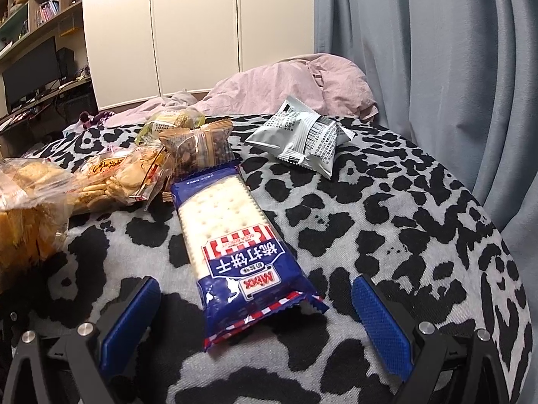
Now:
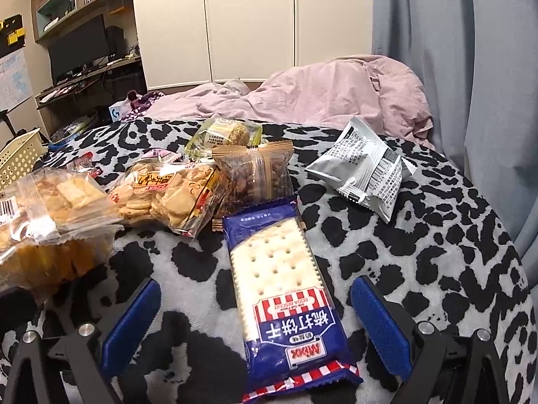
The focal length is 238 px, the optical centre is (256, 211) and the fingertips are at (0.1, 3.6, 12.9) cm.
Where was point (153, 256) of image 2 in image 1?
[108, 234]
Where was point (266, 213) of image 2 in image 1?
[209, 175]
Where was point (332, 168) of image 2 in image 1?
[270, 137]
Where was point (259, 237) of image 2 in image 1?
[204, 194]
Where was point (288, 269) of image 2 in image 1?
[233, 214]
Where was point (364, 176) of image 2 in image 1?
[300, 139]
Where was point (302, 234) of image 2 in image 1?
[245, 187]
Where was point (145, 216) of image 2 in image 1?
[101, 196]
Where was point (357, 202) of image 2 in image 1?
[297, 164]
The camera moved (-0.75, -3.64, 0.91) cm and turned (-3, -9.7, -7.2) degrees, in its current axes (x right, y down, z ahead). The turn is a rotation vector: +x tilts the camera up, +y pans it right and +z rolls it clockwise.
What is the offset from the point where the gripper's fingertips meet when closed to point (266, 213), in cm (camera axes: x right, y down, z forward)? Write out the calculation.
Match in image 1: (209, 175)
Lens distortion: small
Without the rotation = (209, 175) rotated by (3, 9.7, 7.2) degrees = (255, 160)
Disparity in y = 160 - 213 = -53 px
Pixels from centre = 160 - 211 = -51 px
Depth = (focal length * move down - pixels from centre * move ahead) / disparity = (238 * (-3.64) - (-51) * 0.91) / (-53) = (-866.32 - (-46.41)) / (-53) = -819.91 / (-53) = 15.5 cm
Right of the camera = (x - centre x) * depth / focal length = (266 - 256) * 15.5 / 238 = 0.7 cm
Down from the camera = (y - centre y) * depth / focal length = (213 - 211) * 15.5 / 238 = 0.1 cm
From the fingertips = (right, down, depth) - fingertips = (0.7, 0.1, 15.5) - (0.1, 3.6, 12.9) = (0.6, -3.5, 2.6) cm
If I closed now, would that point be between the fingertips? no
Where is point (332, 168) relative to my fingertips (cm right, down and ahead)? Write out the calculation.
Match in image 1: (270, 137)
Lens distortion: small
Without the rotation = (270, 137) rotated by (3, 9.7, 7.2) degrees = (322, 126)
Disparity in y = 126 - 168 = -42 px
Pixels from centre = 126 - 211 = -85 px
Depth = (focal length * move down - pixels from centre * move ahead) / disparity = (238 * (-3.64) - (-85) * 0.91) / (-42) = (-866.32 - (-77.35)) / (-42) = -788.97 / (-42) = 18.8 cm
Right of the camera ≈ 6.4 cm
Down from the camera ≈ -3.5 cm
From the fingertips = (right, down, depth) - fingertips = (6.4, -3.5, 18.8) - (0.1, 3.6, 12.9) = (6.3, -7.1, 5.9) cm
If I closed now, would that point be between the fingertips? no
